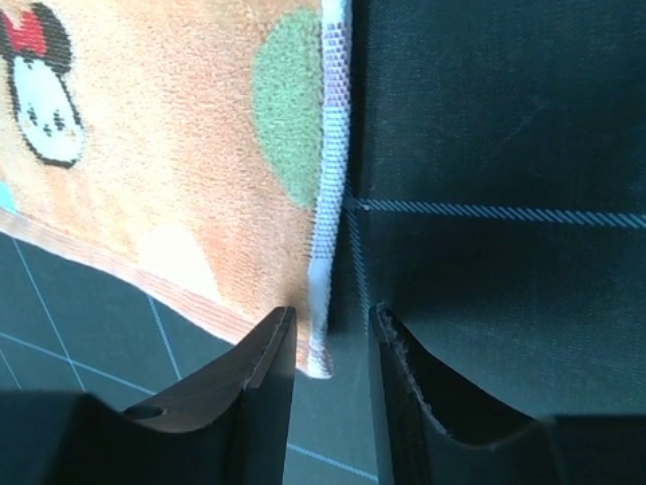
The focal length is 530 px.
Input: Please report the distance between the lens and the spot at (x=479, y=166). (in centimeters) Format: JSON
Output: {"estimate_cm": 11.7}
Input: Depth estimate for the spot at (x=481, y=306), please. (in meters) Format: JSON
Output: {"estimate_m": 0.132}
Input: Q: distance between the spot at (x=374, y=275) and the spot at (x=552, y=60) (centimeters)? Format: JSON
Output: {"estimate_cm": 7.2}
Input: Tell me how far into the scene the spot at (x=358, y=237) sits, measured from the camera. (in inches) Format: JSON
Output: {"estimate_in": 5.7}
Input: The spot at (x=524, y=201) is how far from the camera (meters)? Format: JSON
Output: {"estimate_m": 0.114}
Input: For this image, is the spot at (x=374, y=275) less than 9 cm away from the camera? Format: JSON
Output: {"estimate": false}
